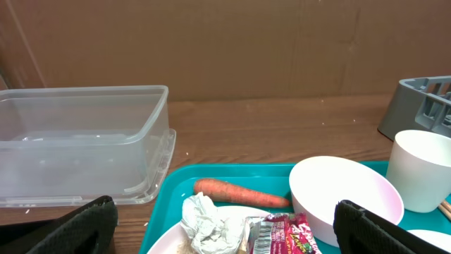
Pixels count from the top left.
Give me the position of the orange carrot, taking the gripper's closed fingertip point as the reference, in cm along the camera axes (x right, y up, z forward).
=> (-0.3, -4.9, 20.0)
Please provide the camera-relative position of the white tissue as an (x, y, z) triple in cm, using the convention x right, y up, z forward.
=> (-1.2, -10.3, 22.5)
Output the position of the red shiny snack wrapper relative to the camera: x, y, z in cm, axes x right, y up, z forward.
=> (5.0, -10.0, 21.0)
